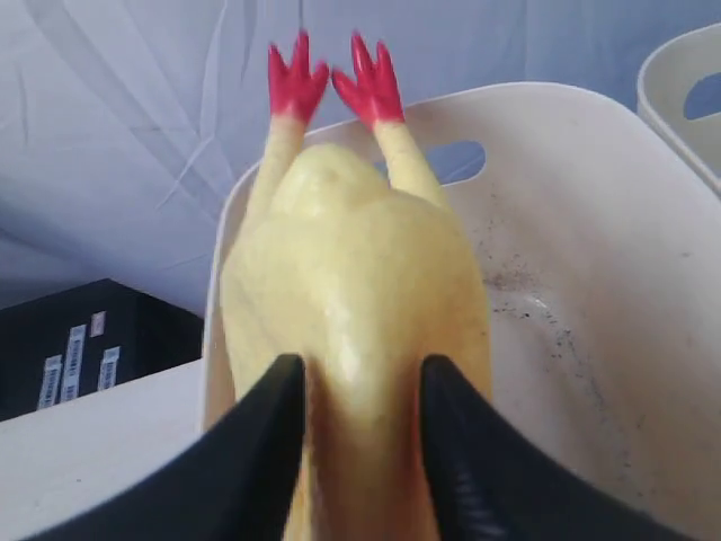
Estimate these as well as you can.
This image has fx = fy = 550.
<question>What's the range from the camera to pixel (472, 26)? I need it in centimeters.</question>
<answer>approx. 39.5 centimeters</answer>
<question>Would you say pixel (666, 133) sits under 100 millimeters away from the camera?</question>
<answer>no</answer>
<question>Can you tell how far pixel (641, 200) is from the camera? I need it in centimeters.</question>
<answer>approx. 23.1 centimeters</answer>
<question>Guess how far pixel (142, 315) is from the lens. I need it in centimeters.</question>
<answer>approx. 67.8 centimeters</answer>
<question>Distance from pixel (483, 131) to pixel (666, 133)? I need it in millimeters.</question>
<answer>approx. 84 millimeters</answer>
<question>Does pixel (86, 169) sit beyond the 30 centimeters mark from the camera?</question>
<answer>yes</answer>
